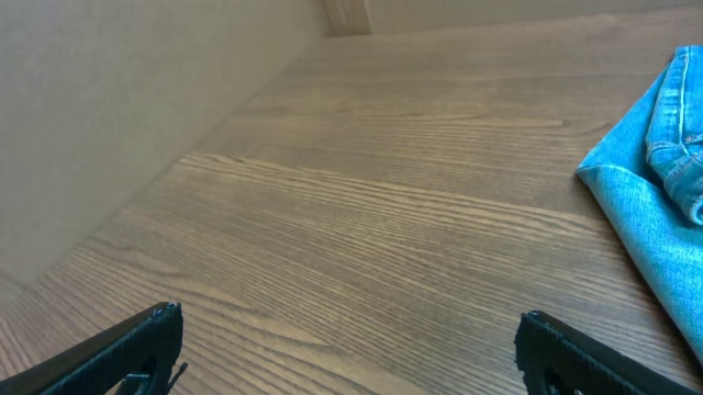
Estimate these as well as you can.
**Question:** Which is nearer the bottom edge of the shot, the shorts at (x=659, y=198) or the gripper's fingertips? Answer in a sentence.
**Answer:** The gripper's fingertips are closer to the bottom edge than the shorts at (x=659, y=198).

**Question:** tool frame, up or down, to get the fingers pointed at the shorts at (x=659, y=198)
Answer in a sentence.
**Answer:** It's down.

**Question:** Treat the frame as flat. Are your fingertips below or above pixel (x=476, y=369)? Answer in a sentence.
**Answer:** In the frame, the fingertips are above pixel (x=476, y=369).

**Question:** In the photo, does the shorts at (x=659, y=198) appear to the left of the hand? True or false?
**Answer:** false

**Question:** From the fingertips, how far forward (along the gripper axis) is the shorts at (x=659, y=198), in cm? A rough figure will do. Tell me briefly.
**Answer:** 13 centimeters from the fingertips.

